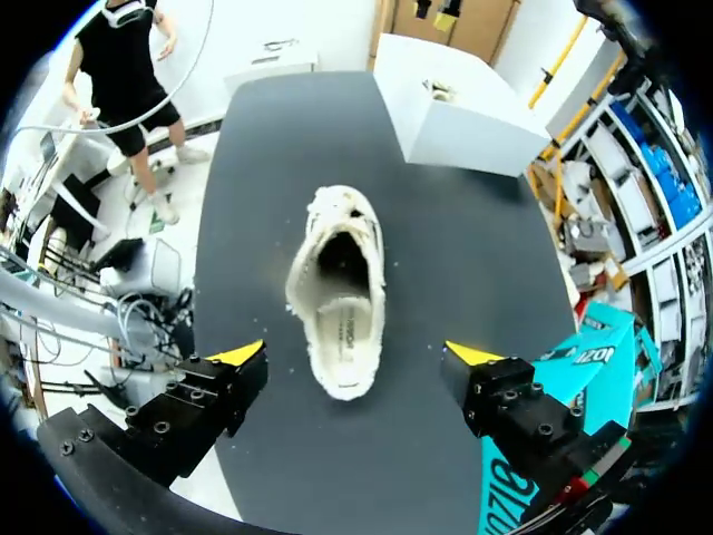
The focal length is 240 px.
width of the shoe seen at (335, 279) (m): 0.091
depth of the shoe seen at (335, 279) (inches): 10.4
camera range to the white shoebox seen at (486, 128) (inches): 11.9
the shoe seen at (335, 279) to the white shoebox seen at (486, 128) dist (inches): 13.5
